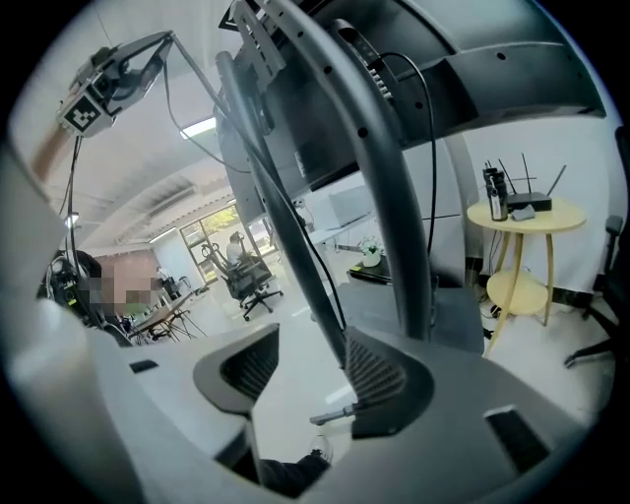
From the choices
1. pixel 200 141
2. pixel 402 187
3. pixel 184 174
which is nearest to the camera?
pixel 402 187

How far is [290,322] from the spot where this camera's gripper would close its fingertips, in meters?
1.61

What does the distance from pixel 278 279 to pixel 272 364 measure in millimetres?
2975

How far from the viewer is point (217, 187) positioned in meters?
3.67

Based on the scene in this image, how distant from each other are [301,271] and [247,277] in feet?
5.92

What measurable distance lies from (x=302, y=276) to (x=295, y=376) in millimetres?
1023

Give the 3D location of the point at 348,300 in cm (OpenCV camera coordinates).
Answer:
(12.0, 17.8, 50.1)

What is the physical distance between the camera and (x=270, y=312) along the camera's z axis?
1.84 metres

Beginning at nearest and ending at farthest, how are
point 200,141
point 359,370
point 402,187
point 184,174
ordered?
1. point 359,370
2. point 402,187
3. point 200,141
4. point 184,174

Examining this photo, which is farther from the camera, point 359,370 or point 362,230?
point 362,230

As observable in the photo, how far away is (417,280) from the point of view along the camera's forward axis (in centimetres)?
15.6

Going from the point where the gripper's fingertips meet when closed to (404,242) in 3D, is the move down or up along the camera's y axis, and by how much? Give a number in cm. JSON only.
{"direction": "up", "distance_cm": 6.1}

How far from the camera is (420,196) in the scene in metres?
0.77

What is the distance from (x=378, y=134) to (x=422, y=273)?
0.526 ft

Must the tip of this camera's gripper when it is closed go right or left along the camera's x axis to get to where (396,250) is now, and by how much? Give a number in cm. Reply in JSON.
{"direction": "right", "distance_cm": 10.1}

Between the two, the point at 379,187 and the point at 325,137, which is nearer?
the point at 379,187

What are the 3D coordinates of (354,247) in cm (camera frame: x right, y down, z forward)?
(74.0, -4.6, 268.6)

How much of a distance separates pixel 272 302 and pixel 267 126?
7.067ft

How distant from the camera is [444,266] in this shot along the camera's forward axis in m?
0.82

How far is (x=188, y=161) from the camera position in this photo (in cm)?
199.0

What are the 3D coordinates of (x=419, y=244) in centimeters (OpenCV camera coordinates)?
(11.7, -0.6, 14.5)

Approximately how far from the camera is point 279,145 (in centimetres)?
32.0

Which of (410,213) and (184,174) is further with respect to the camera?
(184,174)

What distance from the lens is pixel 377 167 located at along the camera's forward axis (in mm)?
132

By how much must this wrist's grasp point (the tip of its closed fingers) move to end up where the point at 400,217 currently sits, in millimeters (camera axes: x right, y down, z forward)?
(97, -88, 35)

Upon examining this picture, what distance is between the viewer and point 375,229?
209.1 cm

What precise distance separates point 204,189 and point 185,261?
261.2cm
